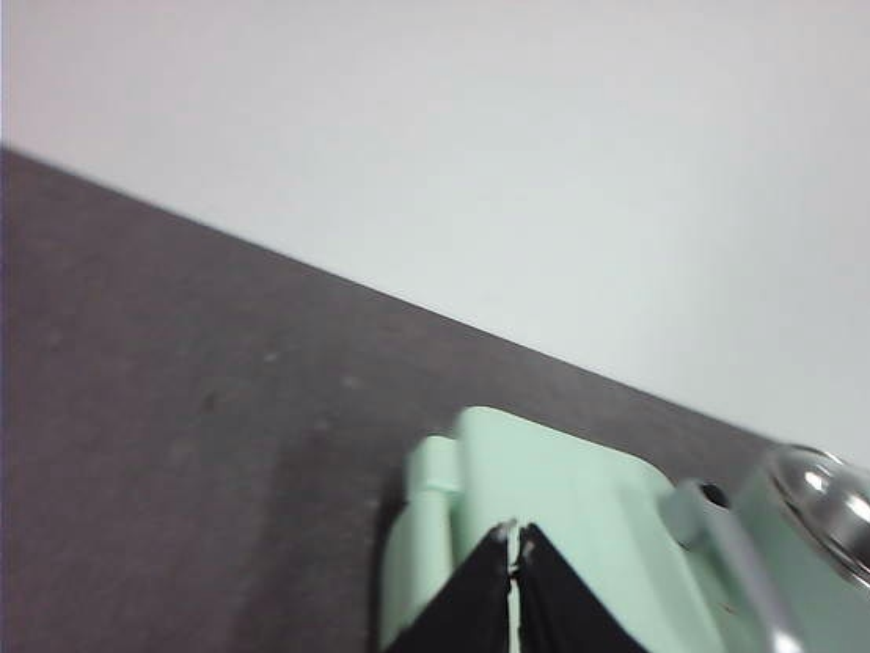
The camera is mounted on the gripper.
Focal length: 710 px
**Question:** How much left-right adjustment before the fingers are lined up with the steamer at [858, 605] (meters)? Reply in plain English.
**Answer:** To be in line with the steamer at [858, 605], the fingertips should slide 0.185 m to the right.

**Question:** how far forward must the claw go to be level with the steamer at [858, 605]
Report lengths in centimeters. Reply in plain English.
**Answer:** Along where the gripper points, the separation between its tips and the steamer at [858, 605] is 21.5 cm.

